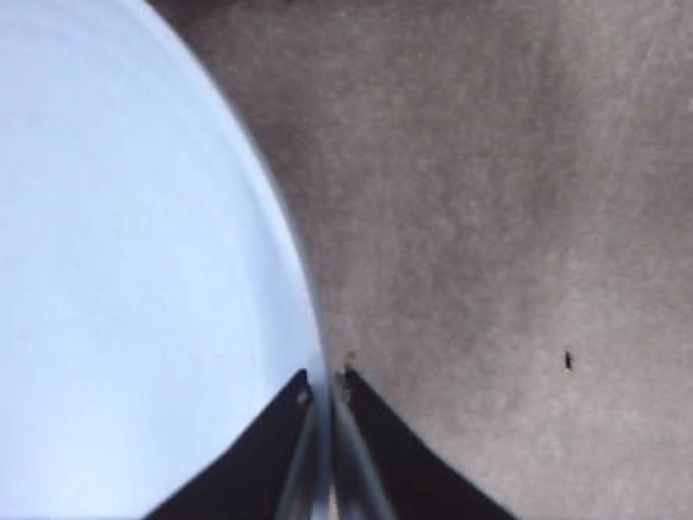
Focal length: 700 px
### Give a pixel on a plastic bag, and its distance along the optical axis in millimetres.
No plastic bag in view

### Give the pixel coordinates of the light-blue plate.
x=17, y=238

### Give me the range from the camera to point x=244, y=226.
148 millimetres

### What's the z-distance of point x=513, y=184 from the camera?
238 millimetres

